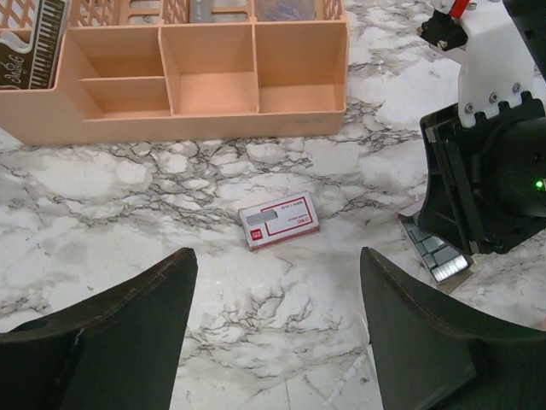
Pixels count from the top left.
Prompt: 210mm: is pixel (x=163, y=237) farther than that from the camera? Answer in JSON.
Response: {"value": true}

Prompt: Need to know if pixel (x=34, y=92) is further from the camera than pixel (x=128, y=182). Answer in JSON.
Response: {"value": false}

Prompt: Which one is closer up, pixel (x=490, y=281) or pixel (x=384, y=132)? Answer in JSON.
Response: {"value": "pixel (x=490, y=281)"}

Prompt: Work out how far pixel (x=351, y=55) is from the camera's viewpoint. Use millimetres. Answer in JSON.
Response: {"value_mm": 416}

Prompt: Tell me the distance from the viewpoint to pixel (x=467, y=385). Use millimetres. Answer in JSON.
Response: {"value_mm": 57}

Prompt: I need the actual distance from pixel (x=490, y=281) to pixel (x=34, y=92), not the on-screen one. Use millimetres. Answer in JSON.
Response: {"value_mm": 427}

